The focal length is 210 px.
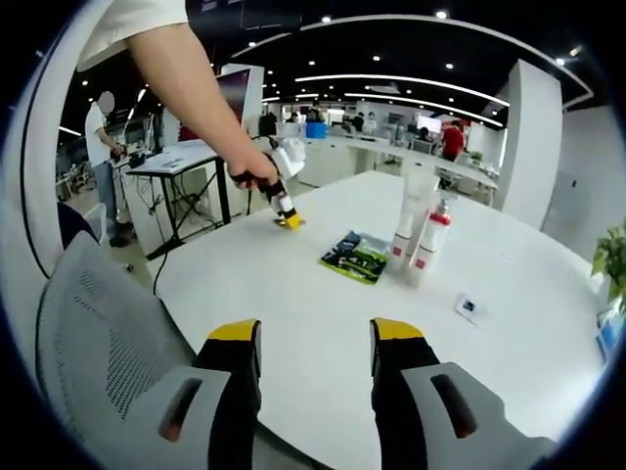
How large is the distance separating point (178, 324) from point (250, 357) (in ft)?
0.820

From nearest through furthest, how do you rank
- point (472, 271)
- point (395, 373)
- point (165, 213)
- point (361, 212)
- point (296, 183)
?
point (395, 373) → point (472, 271) → point (361, 212) → point (165, 213) → point (296, 183)

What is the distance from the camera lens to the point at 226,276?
0.333 m

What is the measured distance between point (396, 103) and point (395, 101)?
0.070 meters

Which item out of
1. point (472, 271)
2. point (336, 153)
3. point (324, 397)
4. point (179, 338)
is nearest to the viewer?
point (324, 397)

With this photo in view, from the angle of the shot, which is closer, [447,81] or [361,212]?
[361,212]

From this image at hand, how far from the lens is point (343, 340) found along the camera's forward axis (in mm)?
244

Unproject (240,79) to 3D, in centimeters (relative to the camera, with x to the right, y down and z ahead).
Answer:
(-21.8, -44.3, 45.6)

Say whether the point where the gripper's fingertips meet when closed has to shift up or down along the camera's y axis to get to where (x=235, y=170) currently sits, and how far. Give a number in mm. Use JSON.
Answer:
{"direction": "up", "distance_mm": 163}

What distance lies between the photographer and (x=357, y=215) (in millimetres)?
588

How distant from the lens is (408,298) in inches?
12.29

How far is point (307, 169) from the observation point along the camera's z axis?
3.088 m

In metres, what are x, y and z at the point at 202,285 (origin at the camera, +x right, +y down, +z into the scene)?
(-0.190, 0.091, 0.307)

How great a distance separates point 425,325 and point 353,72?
5590 mm

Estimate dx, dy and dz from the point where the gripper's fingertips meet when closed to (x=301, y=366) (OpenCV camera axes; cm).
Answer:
(-2.7, 10.4, 8.0)

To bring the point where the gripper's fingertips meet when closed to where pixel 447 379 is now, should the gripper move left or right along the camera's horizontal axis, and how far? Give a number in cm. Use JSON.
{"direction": "right", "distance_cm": 3.4}

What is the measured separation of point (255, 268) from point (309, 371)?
0.210 meters

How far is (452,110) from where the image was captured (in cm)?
401.8

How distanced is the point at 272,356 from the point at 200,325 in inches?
4.50

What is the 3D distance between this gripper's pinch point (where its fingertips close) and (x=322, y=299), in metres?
0.187

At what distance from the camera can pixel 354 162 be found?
114.28 inches

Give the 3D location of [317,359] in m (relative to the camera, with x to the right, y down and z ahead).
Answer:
(0.003, 0.156, 0.217)

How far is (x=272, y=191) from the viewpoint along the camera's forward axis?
1.305ft

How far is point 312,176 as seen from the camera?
310.2cm

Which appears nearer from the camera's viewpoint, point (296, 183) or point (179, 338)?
point (179, 338)

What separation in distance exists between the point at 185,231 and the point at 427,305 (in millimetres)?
2089

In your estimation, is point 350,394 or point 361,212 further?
point 361,212
